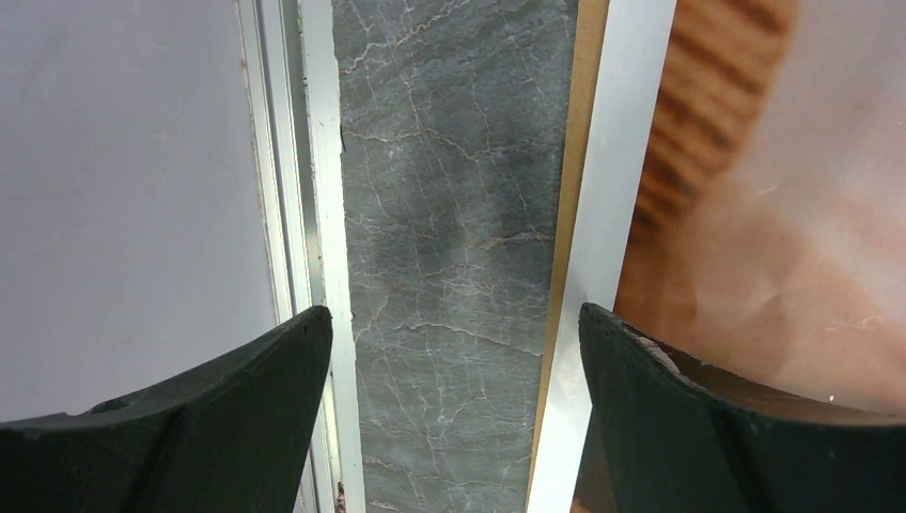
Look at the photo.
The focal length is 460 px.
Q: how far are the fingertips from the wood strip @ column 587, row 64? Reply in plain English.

The distance separating the wood strip @ column 587, row 64 from the fingertips is 8.4 cm.

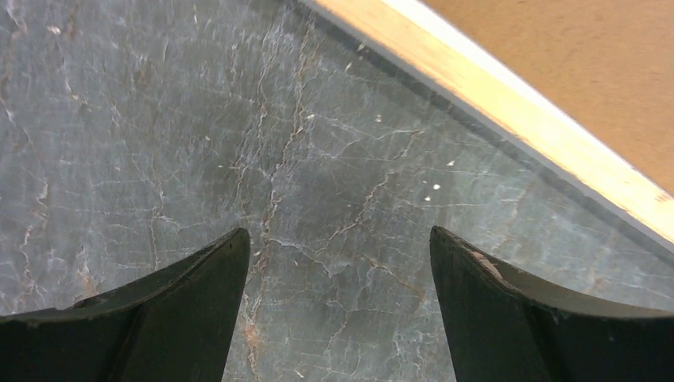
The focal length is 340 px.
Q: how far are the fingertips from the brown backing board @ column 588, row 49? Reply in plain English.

The distance separating the brown backing board @ column 588, row 49 from the fingertips is 14.1 cm.

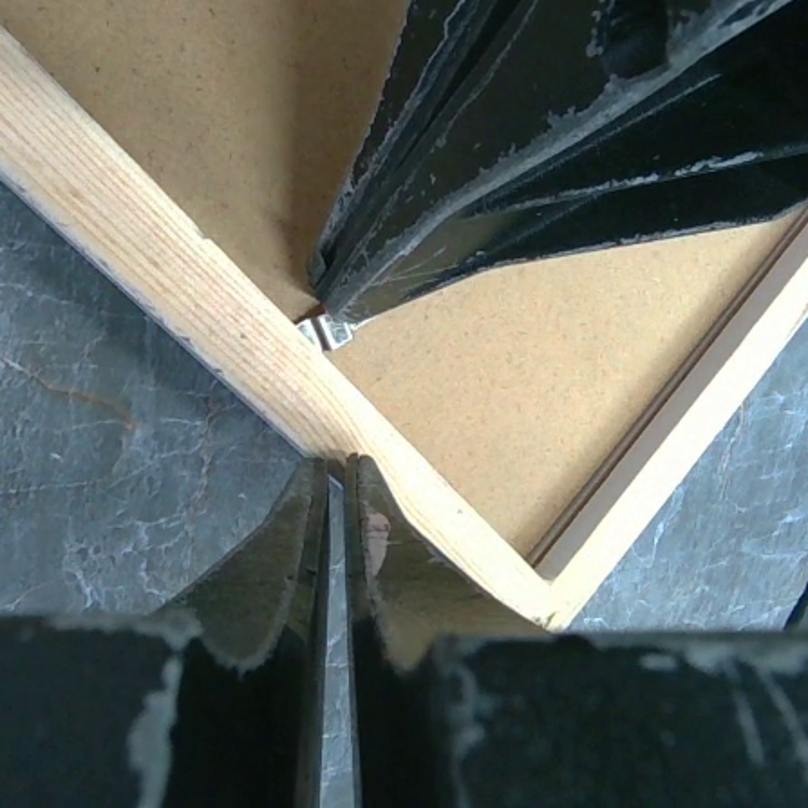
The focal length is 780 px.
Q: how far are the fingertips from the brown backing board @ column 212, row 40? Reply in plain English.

The distance separating the brown backing board @ column 212, row 40 from the fingertips is 7.9 cm.

